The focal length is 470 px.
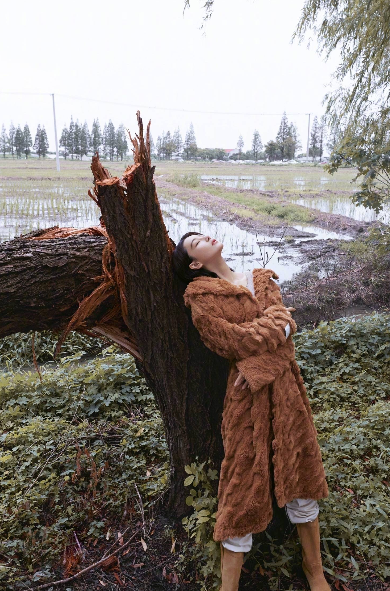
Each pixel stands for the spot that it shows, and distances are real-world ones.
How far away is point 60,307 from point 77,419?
135 cm

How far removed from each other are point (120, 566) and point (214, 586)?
43 centimetres

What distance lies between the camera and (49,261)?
1765mm

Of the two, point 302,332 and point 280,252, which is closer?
point 302,332

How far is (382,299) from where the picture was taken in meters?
5.32

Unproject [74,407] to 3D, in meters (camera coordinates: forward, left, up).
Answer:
(2.99, 0.76, -0.71)

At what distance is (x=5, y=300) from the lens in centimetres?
170

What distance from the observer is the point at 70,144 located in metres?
4.24

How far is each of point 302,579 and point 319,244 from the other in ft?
15.2

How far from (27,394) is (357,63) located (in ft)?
12.4

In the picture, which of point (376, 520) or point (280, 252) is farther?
point (280, 252)

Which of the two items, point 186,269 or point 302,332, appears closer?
point 186,269

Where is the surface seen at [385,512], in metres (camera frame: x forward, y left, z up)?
(1.99, -0.82, -0.93)

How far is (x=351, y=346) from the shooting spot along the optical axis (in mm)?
3598

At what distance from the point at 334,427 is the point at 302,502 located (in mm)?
1051

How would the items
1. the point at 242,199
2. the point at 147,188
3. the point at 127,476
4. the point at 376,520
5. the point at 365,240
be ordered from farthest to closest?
the point at 242,199 → the point at 365,240 → the point at 127,476 → the point at 376,520 → the point at 147,188

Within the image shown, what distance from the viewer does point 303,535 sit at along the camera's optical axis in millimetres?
1733

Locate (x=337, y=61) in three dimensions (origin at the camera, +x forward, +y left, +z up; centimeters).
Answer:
(420, -129, 211)

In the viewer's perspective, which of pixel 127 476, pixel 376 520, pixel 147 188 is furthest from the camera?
pixel 127 476

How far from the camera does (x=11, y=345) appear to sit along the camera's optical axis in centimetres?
456

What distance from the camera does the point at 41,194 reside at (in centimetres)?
469

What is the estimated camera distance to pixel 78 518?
2127 millimetres

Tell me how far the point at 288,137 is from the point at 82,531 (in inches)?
186
